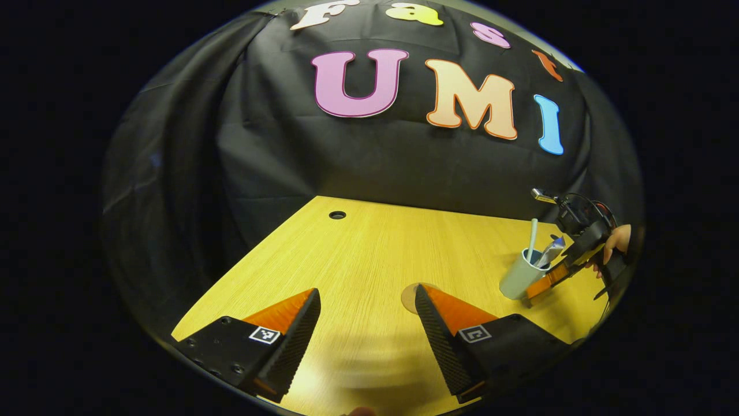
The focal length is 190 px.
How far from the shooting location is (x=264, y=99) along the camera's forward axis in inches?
18.41

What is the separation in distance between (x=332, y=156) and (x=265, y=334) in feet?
2.017

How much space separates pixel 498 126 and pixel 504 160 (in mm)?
136

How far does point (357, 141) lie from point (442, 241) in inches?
17.14

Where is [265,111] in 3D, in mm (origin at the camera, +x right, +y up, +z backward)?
(-370, 407, -493)

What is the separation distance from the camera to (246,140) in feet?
1.730

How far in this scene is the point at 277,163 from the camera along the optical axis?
59.5 centimetres

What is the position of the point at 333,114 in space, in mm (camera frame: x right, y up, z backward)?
(-115, 359, -517)

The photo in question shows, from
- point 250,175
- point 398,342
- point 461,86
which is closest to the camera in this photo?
point 398,342

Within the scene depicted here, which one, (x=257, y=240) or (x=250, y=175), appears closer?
(x=250, y=175)

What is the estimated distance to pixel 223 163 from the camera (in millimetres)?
542

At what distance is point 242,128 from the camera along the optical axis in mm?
503

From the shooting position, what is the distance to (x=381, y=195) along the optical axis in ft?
2.161

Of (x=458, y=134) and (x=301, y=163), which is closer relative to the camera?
(x=458, y=134)

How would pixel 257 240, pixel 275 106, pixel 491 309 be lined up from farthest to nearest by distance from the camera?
1. pixel 257 240
2. pixel 275 106
3. pixel 491 309

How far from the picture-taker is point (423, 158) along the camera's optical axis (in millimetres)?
560

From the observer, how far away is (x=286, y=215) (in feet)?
2.261

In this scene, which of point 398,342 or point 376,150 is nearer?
point 398,342

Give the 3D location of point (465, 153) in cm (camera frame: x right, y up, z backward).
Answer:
(31.2, 21.5, -51.8)

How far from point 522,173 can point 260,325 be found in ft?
2.575

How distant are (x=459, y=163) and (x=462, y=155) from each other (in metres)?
0.032

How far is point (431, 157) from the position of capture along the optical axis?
21.72 inches

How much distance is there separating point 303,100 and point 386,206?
52.0 centimetres
